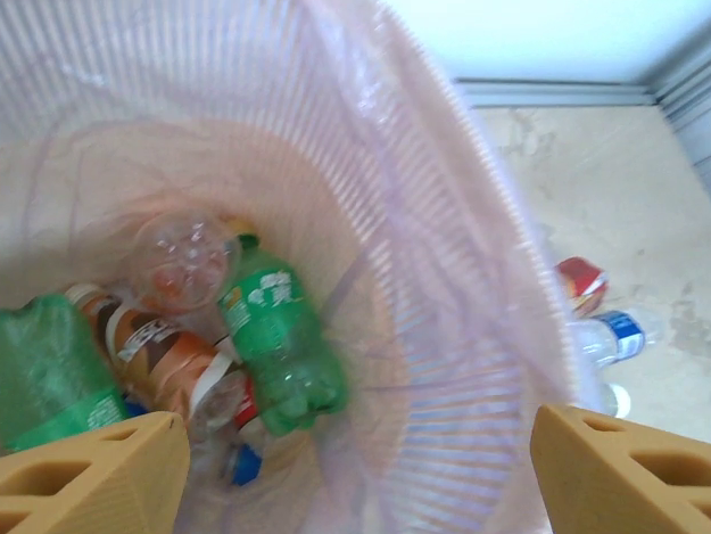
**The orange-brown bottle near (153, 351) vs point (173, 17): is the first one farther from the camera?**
Yep.

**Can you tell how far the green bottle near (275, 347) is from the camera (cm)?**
28.6

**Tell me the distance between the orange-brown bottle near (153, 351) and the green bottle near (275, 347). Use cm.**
8.4

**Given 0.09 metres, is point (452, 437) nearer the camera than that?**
Nope.

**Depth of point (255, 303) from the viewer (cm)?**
29.2

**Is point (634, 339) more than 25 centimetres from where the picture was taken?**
Yep.

